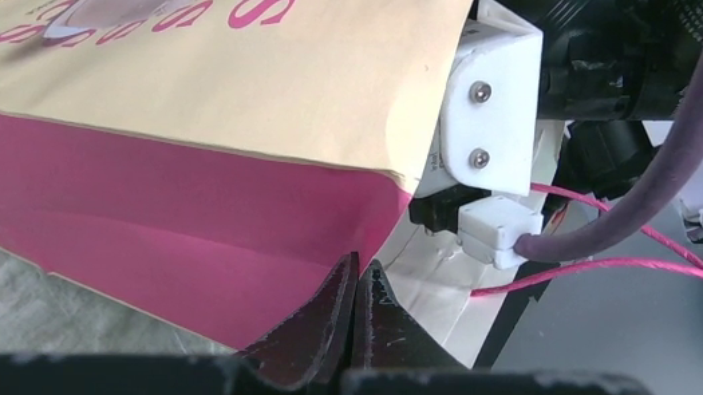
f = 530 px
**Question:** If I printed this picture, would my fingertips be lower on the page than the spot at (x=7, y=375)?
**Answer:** No.

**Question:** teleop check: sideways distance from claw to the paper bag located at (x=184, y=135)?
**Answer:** I'd say 4.7 centimeters to the left.

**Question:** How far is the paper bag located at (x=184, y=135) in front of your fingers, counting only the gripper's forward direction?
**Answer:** Close to 2.2 centimeters.

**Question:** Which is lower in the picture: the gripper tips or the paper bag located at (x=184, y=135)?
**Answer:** In the picture, the gripper tips appear lower than the paper bag located at (x=184, y=135).

